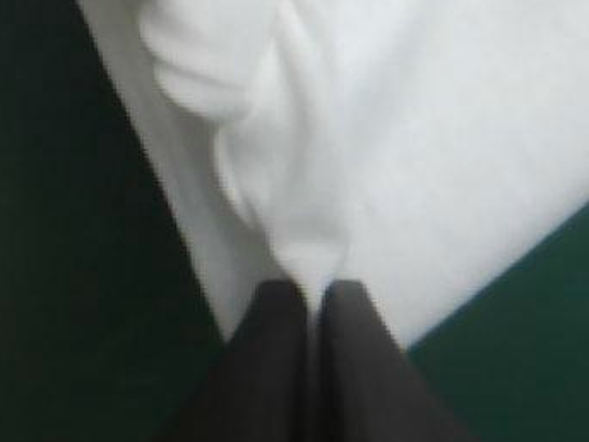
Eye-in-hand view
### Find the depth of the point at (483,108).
0.148 metres

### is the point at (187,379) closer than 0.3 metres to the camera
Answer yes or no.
yes

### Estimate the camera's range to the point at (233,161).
0.135 metres

